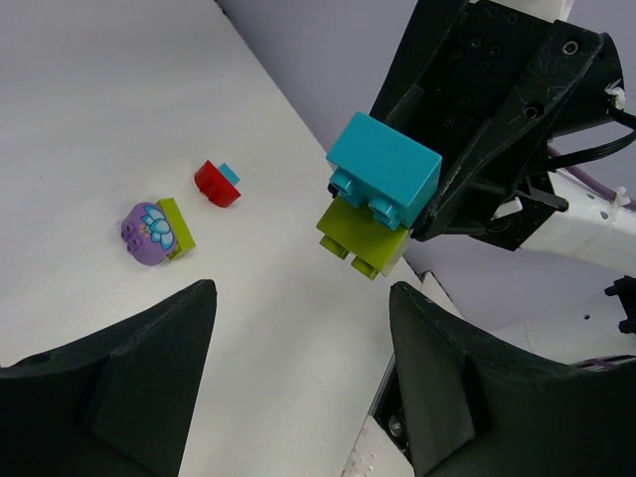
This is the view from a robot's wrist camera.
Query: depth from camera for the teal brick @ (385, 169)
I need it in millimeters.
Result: 115 millimeters.
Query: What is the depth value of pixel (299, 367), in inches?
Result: 19.9 inches.
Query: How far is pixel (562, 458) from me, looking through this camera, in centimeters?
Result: 5.0 centimeters.
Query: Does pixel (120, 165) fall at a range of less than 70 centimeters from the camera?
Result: Yes.
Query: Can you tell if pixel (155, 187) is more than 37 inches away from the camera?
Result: No.
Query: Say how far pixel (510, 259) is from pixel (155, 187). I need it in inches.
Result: 26.0 inches.
